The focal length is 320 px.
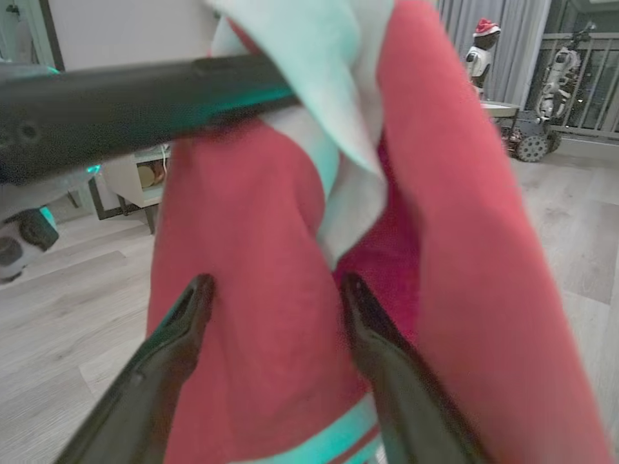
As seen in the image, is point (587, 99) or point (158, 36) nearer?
point (158, 36)

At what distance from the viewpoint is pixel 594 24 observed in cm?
281.8

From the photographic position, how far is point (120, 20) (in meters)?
1.279

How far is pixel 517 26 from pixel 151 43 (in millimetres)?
3064

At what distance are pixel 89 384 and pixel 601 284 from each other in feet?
5.035

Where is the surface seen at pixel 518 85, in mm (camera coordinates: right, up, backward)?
(1865, 1315, -3049)

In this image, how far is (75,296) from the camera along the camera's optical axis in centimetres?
93.8

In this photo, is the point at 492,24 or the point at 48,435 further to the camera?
the point at 492,24

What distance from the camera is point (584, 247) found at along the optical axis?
4.527 ft

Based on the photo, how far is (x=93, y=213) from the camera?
1.534 meters

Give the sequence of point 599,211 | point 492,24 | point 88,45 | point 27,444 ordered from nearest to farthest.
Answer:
point 27,444, point 88,45, point 599,211, point 492,24

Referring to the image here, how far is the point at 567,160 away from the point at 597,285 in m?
2.064

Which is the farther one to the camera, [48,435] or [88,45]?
[88,45]

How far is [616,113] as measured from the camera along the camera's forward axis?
285.7 centimetres

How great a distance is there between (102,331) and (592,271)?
63.24 inches

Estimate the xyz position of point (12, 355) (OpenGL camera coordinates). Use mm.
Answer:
(-753, -316, -725)

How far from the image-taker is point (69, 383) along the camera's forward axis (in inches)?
26.21

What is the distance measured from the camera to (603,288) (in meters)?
1.120

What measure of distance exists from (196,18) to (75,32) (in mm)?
562

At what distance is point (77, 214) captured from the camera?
4.985ft

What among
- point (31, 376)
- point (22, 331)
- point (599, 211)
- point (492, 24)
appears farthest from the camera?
point (492, 24)

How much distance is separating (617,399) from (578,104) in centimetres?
317.6

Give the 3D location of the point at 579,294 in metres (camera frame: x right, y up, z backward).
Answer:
(0.845, -0.197, -1.085)
